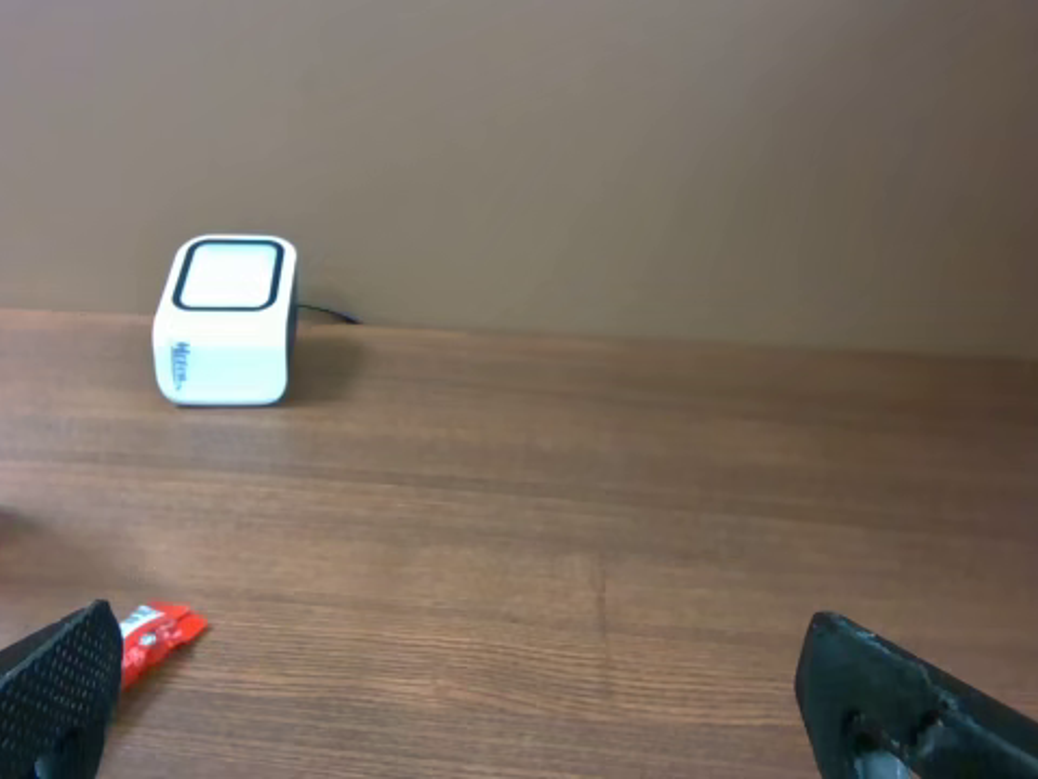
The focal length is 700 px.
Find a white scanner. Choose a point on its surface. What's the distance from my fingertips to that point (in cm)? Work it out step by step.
Where the fingertips would meet: pixel (458, 645), depth ~ 9.5 cm
White scanner: pixel (223, 317), depth ~ 47.7 cm
Forward = object depth - fingertip depth = 47.7 - 9.5 = 38.2 cm
Right of the fingertips ~ -16.0 cm
Down from the fingertips ~ -8.3 cm
Total distance = sqrt(forward**2 + right**2 + down**2) = sqrt(38.2**2 + (-16.0)**2 + (-8.3)**2) = 42.2 cm
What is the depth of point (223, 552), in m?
0.361
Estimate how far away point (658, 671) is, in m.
0.308
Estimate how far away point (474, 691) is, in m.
0.295
